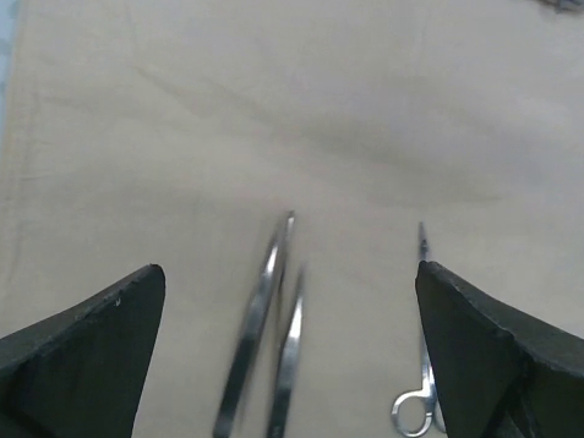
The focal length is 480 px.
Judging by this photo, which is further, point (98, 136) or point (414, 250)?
point (414, 250)

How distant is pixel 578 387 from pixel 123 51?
0.297 meters

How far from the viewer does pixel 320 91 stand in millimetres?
316

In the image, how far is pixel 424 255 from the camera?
317 millimetres

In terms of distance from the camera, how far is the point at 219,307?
28.4cm

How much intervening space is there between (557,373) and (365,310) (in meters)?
0.239

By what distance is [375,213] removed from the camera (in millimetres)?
313

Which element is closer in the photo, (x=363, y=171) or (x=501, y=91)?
(x=363, y=171)

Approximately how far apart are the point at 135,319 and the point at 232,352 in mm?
164

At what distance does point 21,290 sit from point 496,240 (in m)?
0.298

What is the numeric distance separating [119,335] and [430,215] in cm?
24.7

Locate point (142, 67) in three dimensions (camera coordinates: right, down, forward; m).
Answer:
(-0.091, -0.093, 0.293)

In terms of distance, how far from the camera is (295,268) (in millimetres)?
297

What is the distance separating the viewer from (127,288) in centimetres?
12.4

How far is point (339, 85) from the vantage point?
32.0cm

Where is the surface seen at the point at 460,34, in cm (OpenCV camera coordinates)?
(12.8, -13.9, 34.7)

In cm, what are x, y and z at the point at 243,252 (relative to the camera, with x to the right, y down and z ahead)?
(-2.9, 2.0, 29.1)

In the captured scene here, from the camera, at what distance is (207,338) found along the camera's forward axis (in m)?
0.281

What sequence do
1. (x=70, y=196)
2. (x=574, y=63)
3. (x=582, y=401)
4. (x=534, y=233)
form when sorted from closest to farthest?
(x=582, y=401) → (x=70, y=196) → (x=534, y=233) → (x=574, y=63)

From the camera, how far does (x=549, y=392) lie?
0.069m

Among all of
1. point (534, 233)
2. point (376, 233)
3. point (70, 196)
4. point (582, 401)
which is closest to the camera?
point (582, 401)

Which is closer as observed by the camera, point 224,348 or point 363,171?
point 224,348

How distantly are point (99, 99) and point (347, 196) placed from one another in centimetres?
16.2
